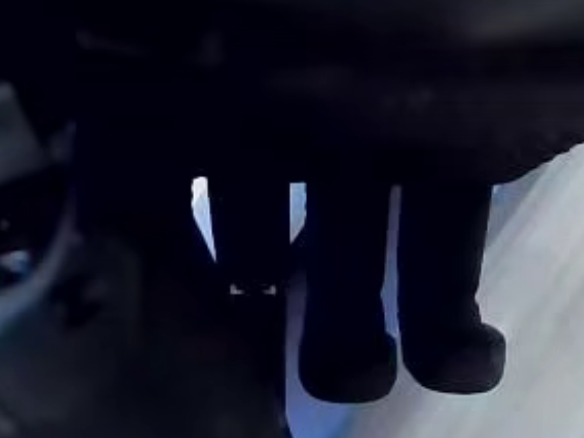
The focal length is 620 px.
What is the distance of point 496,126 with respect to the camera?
67 millimetres

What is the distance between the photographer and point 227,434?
0.244 ft

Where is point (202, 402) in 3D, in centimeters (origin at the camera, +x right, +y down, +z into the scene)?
(-1.1, 2.1, 7.1)

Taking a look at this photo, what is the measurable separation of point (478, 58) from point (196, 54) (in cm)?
2.4

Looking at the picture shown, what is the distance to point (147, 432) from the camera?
65 mm

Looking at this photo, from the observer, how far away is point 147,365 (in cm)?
6.3

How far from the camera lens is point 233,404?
3.01 inches

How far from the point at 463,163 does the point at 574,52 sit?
2.3cm

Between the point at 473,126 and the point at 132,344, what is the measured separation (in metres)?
0.042

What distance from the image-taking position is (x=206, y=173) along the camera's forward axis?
69 mm

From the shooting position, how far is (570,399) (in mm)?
126

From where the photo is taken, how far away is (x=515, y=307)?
0.515ft

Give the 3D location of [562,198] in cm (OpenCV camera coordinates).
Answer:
(7.2, -0.5, 16.5)

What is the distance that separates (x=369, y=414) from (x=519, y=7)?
6.06 inches

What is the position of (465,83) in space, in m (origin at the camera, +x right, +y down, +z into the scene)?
(0.016, -0.012, 0.058)

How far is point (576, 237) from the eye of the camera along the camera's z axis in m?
0.152

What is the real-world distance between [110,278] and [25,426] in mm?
16
